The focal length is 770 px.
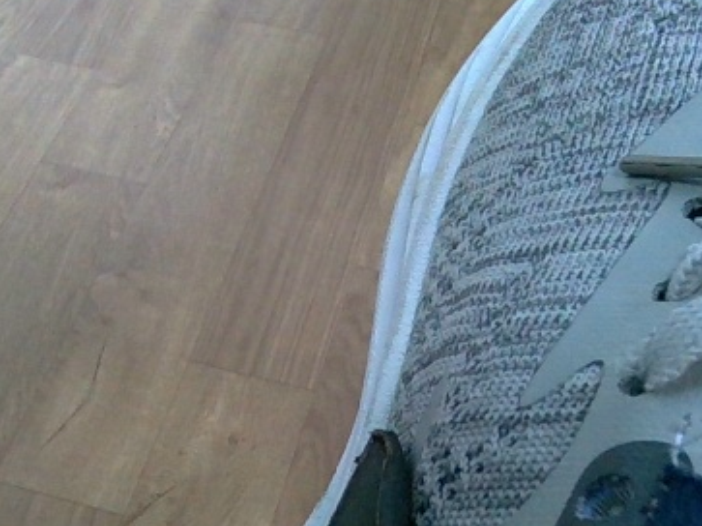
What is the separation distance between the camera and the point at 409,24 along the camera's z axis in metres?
0.865

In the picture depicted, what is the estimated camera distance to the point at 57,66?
33.07 inches

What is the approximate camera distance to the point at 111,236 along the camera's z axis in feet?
2.386

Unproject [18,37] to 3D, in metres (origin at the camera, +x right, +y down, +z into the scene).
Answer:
(-0.373, -0.252, 0.862)

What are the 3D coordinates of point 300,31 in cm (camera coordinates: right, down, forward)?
(-5.6, -25.4, 85.7)

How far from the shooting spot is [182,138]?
79.0cm

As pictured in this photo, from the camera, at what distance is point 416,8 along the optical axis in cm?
87.6

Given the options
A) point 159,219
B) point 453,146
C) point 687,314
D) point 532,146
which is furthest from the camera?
point 159,219

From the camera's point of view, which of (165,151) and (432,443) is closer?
(432,443)

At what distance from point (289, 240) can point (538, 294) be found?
0.644 meters

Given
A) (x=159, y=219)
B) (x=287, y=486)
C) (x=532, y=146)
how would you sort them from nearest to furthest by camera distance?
(x=532, y=146) → (x=287, y=486) → (x=159, y=219)

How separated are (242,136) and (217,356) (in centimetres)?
24.5

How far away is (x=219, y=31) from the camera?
86.0 cm

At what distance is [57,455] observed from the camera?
60.8cm

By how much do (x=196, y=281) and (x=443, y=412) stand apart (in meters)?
0.630

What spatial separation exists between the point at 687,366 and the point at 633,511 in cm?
1.6

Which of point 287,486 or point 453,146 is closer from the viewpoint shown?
point 453,146

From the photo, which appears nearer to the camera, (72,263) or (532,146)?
(532,146)

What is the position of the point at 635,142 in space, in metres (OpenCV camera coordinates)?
(0.037, -0.016, 0.101)

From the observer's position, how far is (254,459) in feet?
2.007

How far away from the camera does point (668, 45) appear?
4.37 inches

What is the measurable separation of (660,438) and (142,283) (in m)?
0.669

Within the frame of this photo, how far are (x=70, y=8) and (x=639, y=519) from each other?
94.4 cm
